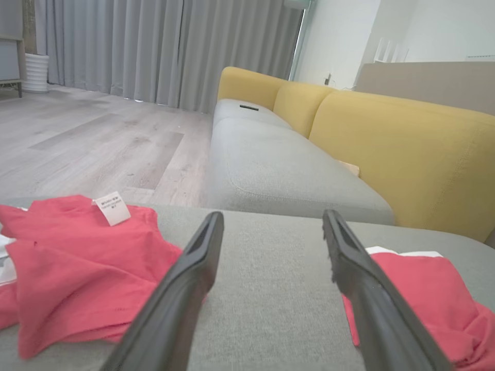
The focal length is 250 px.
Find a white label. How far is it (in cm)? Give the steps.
Pixel: (112, 205)
Edge pixels: (105, 196), (122, 221)
Apparent size = √((122 - 105)² + (221 - 196)²) = 30 px
Real size ≈ 3.4 cm
Distance = focal length × real size / apparent size = 250 × 3.4 / 30 = 28.3 cm
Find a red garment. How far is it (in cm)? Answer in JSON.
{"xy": [92, 266], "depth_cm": 21.0}
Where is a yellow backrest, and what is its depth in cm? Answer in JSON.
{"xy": [442, 156], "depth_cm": 72.9}
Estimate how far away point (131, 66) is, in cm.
316.2
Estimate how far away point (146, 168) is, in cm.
143.8
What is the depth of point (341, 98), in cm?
142.3
